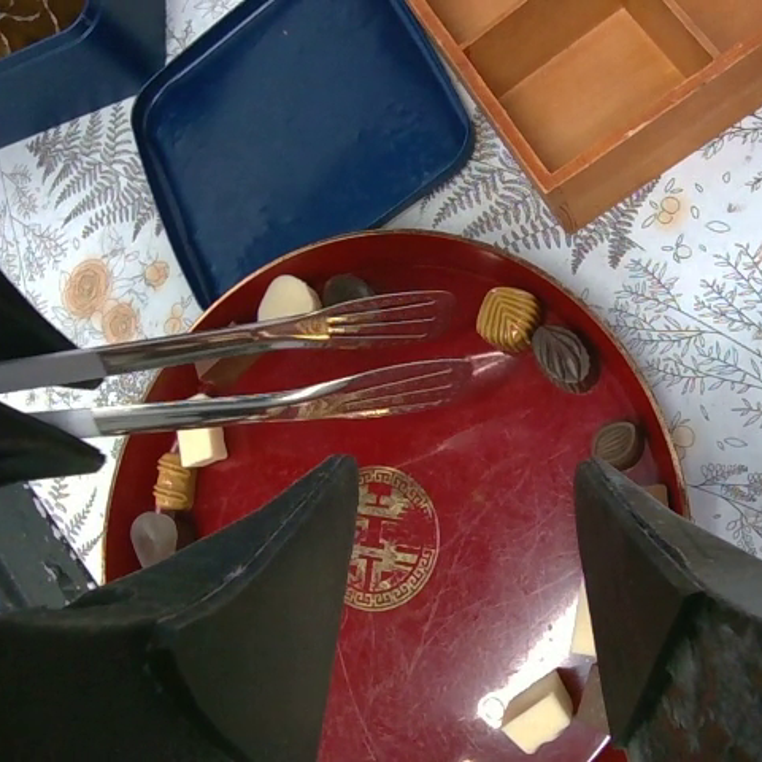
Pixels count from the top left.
Which way should the blue box seen at (x=76, y=72) slide to get closer to the centre of the photo, left or right?
Answer: Right
Which way would you flick the lid seen at (x=305, y=126), right or left from the camera's view, to shrink its gap to the chocolate seen at (x=558, y=345)?
Answer: Right
Suppose the gripper picks items starting from the bottom of the frame and working up. Which of the chocolate seen at (x=558, y=345) or the lid seen at (x=305, y=126) does it pick second?
Answer: The lid
If only the left half of the picture were blacked out, would the blue box seen at (x=76, y=72) be mostly blacked out too?
Answer: Yes
If this image were mirrored left-to-right, would the chocolate seen at (x=558, y=345) then be to the left or right of the lid seen at (x=305, y=126)?
Answer: Left
